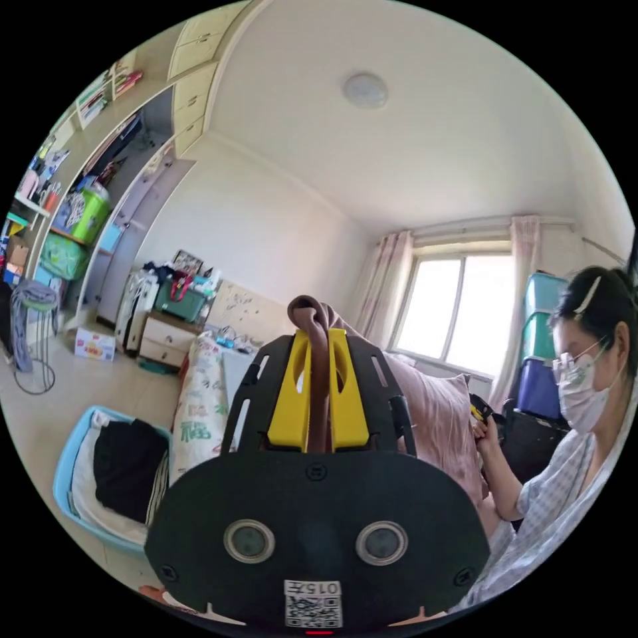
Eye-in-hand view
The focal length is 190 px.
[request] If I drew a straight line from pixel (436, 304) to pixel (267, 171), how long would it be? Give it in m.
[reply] It's about 2.90 meters.
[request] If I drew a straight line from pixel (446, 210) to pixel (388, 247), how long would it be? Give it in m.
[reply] It's about 1.07 meters.
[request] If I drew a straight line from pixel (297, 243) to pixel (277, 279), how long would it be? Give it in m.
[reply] It's about 0.58 meters.
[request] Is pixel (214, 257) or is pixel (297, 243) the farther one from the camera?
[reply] Pixel (297, 243) is farther.
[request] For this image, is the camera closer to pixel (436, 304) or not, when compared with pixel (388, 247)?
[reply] Yes
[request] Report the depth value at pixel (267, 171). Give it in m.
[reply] 1.97 meters.
